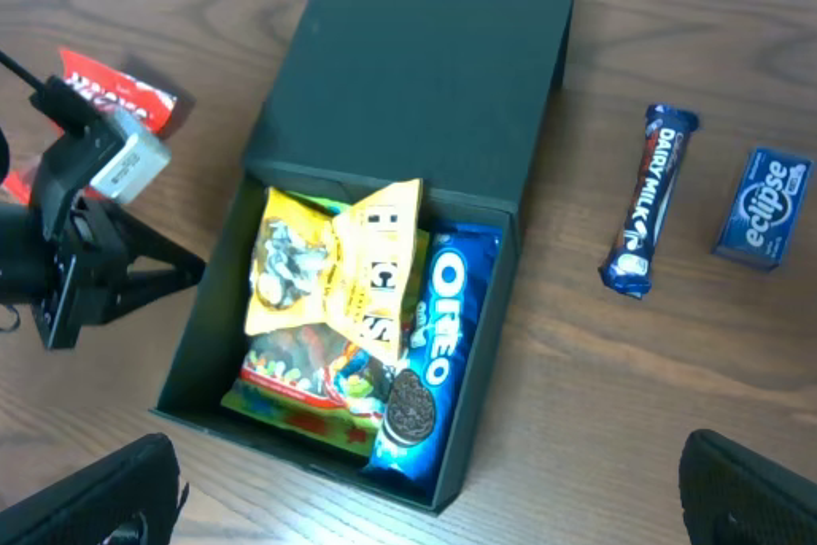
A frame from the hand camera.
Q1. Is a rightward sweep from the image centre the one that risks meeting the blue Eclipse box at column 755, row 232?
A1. Yes

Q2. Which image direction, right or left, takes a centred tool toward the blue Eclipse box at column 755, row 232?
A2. Right

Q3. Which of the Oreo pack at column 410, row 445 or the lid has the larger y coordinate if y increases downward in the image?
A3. The Oreo pack

